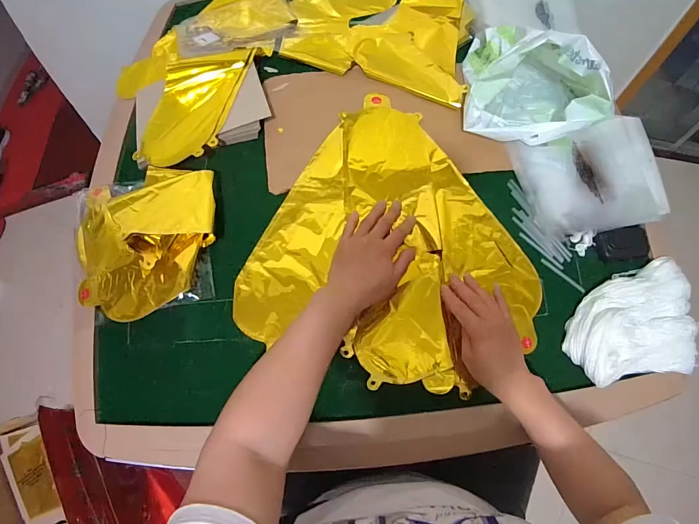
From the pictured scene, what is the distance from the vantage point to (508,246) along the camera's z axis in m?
0.522

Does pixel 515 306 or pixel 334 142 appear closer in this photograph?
pixel 515 306

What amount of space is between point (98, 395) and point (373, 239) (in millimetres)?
427

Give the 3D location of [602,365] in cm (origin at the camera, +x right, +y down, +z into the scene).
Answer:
(31.6, 12.5, 41.7)

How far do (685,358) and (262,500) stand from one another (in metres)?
0.623

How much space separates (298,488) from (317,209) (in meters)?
0.386

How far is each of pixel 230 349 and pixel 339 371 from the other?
0.458 ft

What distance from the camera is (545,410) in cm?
37.3

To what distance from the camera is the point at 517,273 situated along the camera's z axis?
1.662ft

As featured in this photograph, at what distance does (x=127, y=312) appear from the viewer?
18.28 inches

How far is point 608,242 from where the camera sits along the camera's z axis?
515 mm

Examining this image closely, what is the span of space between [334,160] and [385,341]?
259 mm

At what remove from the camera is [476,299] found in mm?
456

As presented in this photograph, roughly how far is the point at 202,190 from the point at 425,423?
404mm

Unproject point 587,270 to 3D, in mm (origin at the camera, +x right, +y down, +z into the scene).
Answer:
(344, 5, 509)

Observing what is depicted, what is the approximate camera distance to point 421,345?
47.1 cm

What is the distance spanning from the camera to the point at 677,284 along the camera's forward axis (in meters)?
0.480

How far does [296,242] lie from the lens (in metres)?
0.519

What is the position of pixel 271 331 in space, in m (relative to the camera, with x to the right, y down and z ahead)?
(-0.096, 0.083, 0.480)
